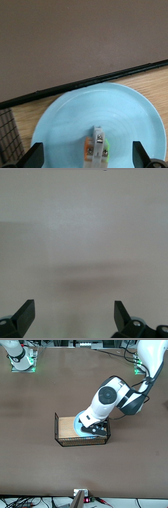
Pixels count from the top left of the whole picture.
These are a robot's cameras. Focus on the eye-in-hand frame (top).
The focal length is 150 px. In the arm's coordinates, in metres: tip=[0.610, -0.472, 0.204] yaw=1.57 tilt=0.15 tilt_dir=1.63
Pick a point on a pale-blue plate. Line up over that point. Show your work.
Pale-blue plate: at (128, 109)
Going straight down, the gripper lands at: (85, 129)
Offset right in the image ≈ 0.063 m
Offset up in the image ≈ 0.025 m
Image right, in the arm's axes = (cos(yaw), sin(yaw)) = (cos(1.57), sin(1.57)) = (0.001, 1.000)
Image up, in the arm's axes = (-sin(yaw), cos(yaw)) = (-1.000, 0.001)
Move = offset right * image right + offset up * image up = 0.063 * (0.001, 1.000) + 0.025 * (-1.000, 0.001) = (-0.025, 0.063) m
New position = tip + move = (0.610, -0.472) + (-0.025, 0.063) = (0.585, -0.409) m
Length of the move = sqrt((-0.025)^2 + 0.063^2) = 0.068 m
Lined up before the move (within 0.02 m)? 0.068 >= 0.02, so no
